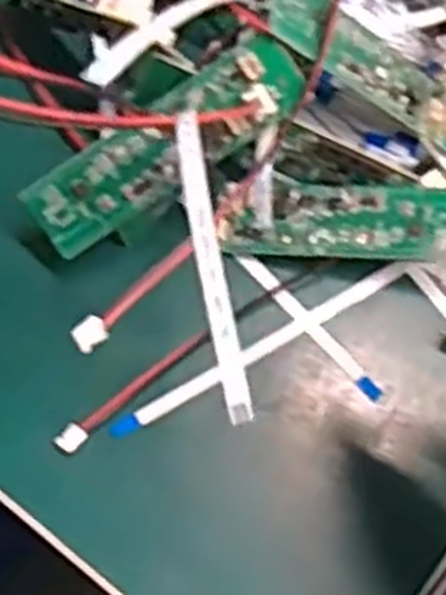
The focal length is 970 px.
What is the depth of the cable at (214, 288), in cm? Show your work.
Edges: (180, 114), (240, 424)
Physical span ≈ 6.5 cm
Span in pixels = √((240 - 180)² + (424 - 114)²) = 316 px
Depth = focal length · physical span / span in pixels = 970 · 6.5 / 316 = 20.0 cm
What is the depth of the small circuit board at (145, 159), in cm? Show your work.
Edges: (46, 235), (297, 65)
Physical span ≈ 8.4 cm
Span in pixels = √((297 - 46)² + (235 - 65)²) = 303 px
Depth = focal length · physical span / span in pixels = 970 · 8.4 / 303 = 26.9 cm
